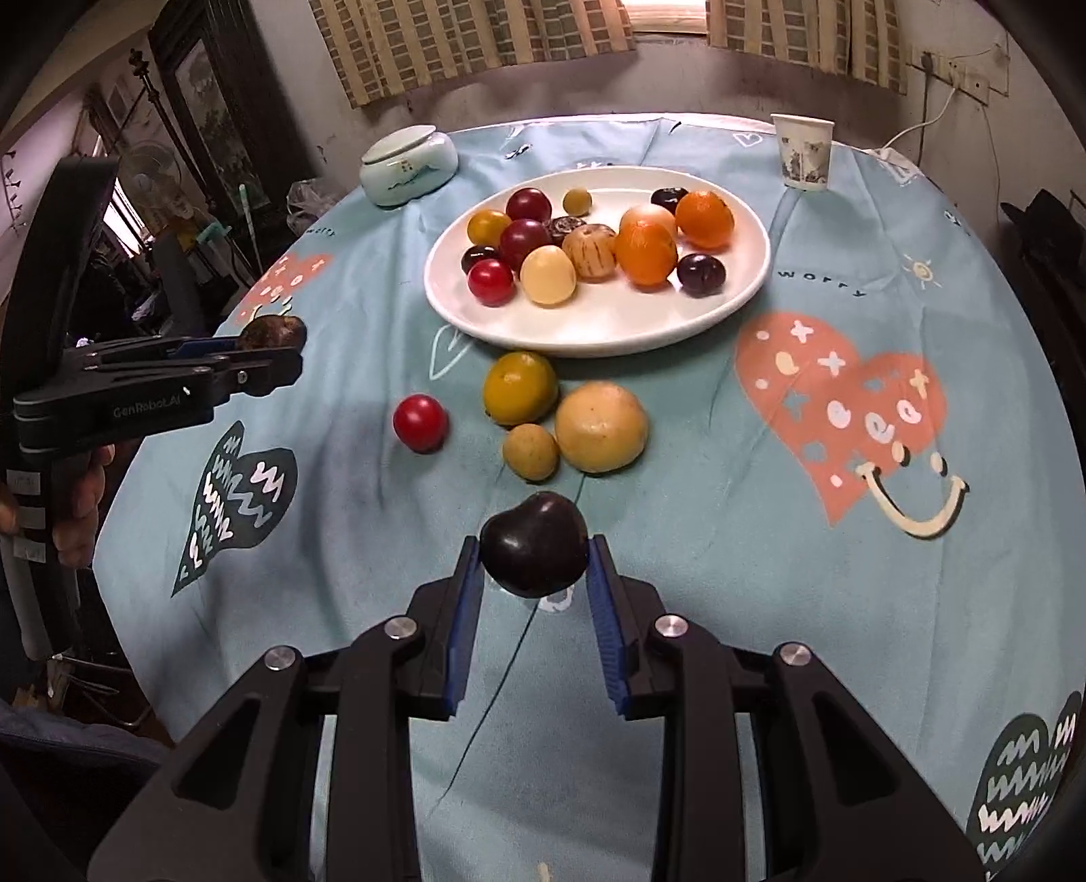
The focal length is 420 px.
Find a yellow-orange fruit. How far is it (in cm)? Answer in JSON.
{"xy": [518, 387], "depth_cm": 21.3}
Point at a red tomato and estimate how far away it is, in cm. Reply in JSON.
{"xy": [421, 421], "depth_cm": 22.7}
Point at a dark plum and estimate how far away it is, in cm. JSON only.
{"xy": [533, 553], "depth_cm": 10.9}
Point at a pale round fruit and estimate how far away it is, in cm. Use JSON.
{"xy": [601, 427], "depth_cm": 19.0}
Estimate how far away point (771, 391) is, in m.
0.21
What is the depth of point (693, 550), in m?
0.18
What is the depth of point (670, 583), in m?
0.17
